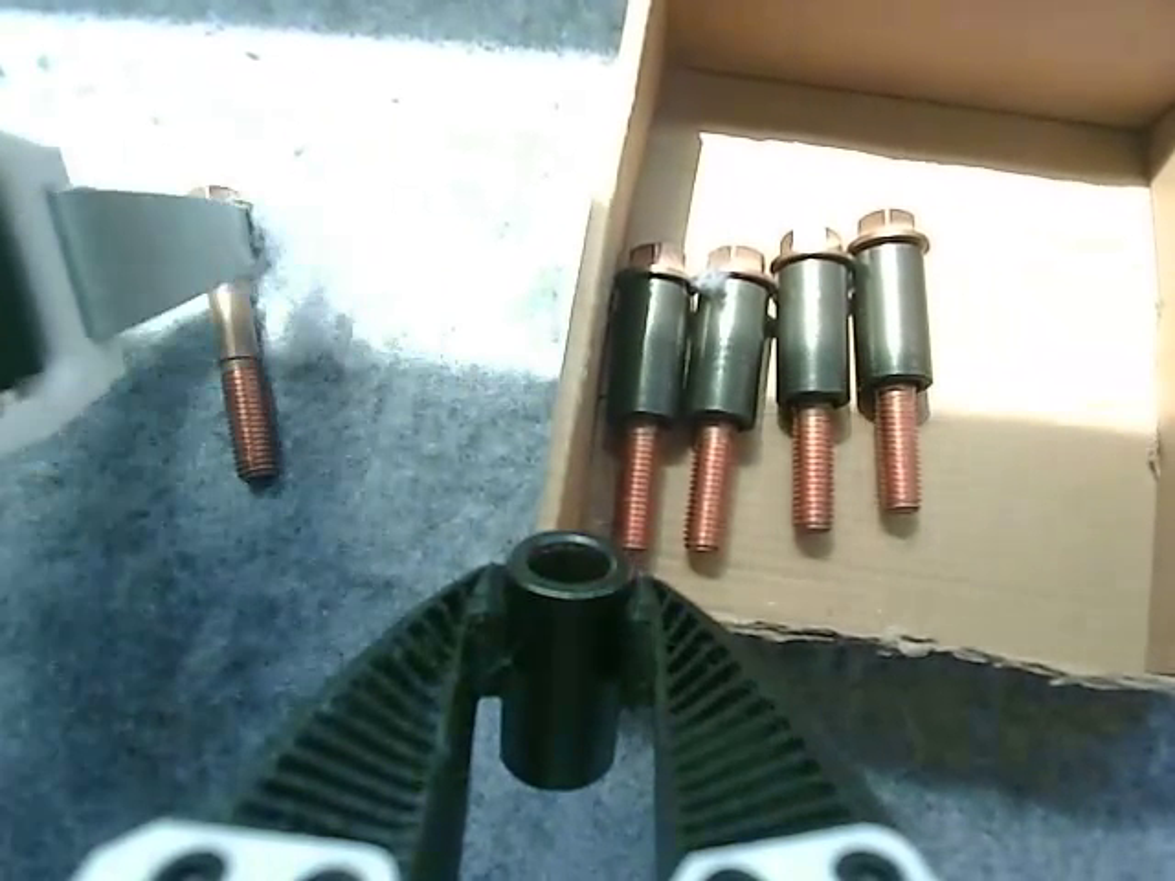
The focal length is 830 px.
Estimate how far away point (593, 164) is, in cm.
22.7
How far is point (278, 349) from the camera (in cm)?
21.2
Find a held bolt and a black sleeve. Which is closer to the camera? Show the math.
Held bolt: pixel (235, 351), depth ≈ 20.1 cm
Black sleeve: pixel (555, 670), depth ≈ 12.1 cm
Depths: 12.1 < 20.1
Closer: black sleeve
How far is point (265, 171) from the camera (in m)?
0.225
